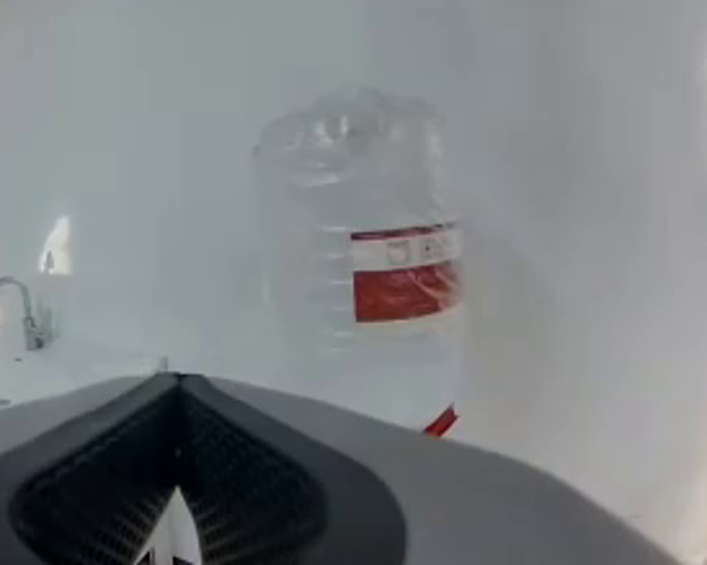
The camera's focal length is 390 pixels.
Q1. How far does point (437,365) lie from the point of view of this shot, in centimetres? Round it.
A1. 50 cm.

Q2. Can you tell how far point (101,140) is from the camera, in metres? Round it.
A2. 0.93 m.

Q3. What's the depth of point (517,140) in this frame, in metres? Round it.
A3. 0.81 m.

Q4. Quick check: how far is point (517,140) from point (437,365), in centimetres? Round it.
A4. 54 cm.

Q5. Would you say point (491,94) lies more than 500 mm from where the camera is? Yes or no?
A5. Yes.

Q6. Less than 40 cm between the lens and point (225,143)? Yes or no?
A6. No.

